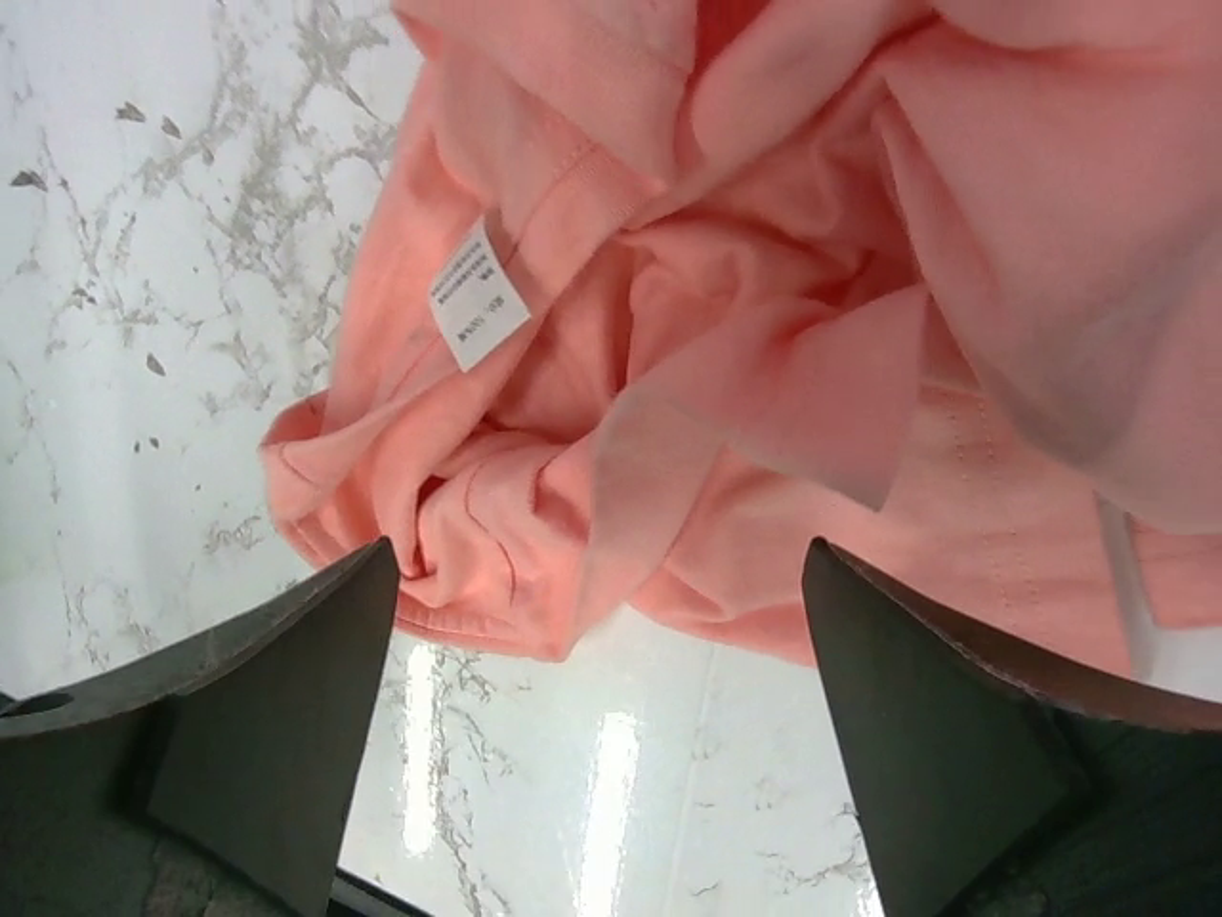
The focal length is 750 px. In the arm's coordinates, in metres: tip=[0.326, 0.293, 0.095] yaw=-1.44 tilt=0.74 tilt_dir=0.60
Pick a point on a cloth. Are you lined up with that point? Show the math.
Cloth: at (863, 268)
Where the gripper would land, going straight down: (668, 503)
Gap right in the picture: about 0.043 m
Gap up in the picture: about 0.059 m
Picture right, in the arm's axes = (cos(yaw), sin(yaw)) = (cos(-1.44), sin(-1.44)) = (0.130, -0.991)
Picture up, in the arm's axes = (-sin(yaw), cos(yaw)) = (0.991, 0.130)
Move = gap right * picture right + gap up * picture up = 0.043 * (0.130, -0.991) + 0.059 * (0.991, 0.130) = (0.064, -0.035) m
Goal = tip + move = (0.326, 0.293) + (0.064, -0.035) = (0.390, 0.258) m
Length of the move = sqrt(0.064^2 + (-0.035)^2) = 0.073 m
Lined up (within 0.02 m)? 0.073 >= 0.02, so no
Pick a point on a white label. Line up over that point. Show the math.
White label: at (478, 304)
Where the gripper would land, going straight down: (668, 503)
Gap right in the picture: about -0.044 m
Gap up in the picture: about 0.050 m
Picture right, in the arm's axes = (cos(yaw), sin(yaw)) = (cos(-1.44), sin(-1.44)) = (0.130, -0.991)
Picture up, in the arm's axes = (-sin(yaw), cos(yaw)) = (0.991, 0.130)
Move = gap right * picture right + gap up * picture up = -0.044 * (0.130, -0.991) + 0.050 * (0.991, 0.130) = (0.044, 0.050) m
Goal = tip + move = (0.326, 0.293) + (0.044, 0.050) = (0.370, 0.343) m
Length of the move = sqrt(0.044^2 + 0.050^2) = 0.067 m
Already lined up (within 0.02 m)? 0.067 >= 0.02, so no
